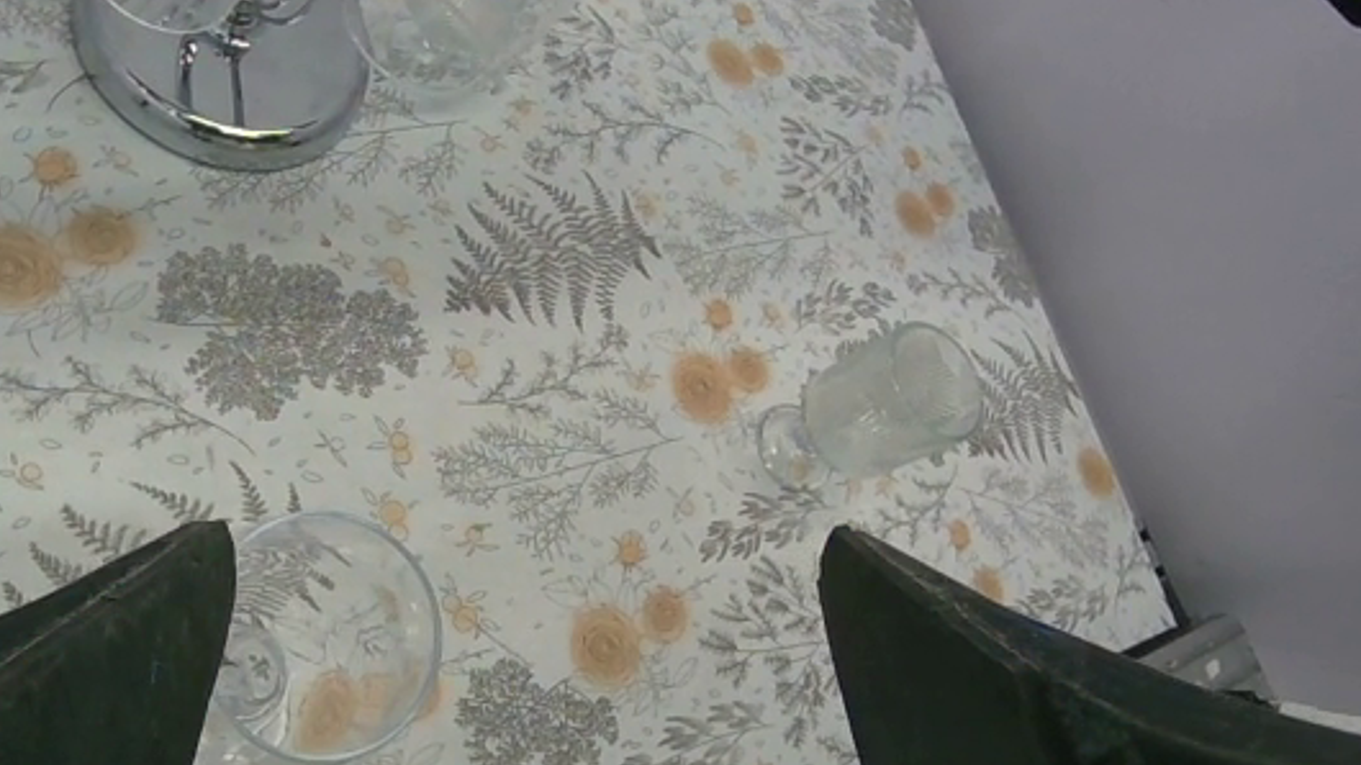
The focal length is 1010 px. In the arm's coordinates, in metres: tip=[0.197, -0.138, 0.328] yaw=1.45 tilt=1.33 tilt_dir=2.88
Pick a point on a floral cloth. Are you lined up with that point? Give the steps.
Floral cloth: at (502, 329)
Where the gripper would land if lowered straight down: (156, 751)
Offset right in the image ≈ 0.144 m
Offset up in the image ≈ 0.225 m
Image right, in the arm's axes = (cos(yaw), sin(yaw)) = (cos(1.45), sin(1.45)) = (0.121, 0.993)
Image up, in the arm's axes = (-sin(yaw), cos(yaw)) = (-0.993, 0.121)
Move = offset right · image right + offset up · image up = 0.144 · (0.121, 0.993) + 0.225 · (-0.993, 0.121) = (-0.206, 0.170) m
Target = tip + move = (0.197, -0.138) + (-0.206, 0.170) = (-0.009, 0.032) m
Distance to move = √((-0.206)² + 0.170²) = 0.267 m
Lined up (within 0.02 m)? 0.267 ≥ 0.02, so no
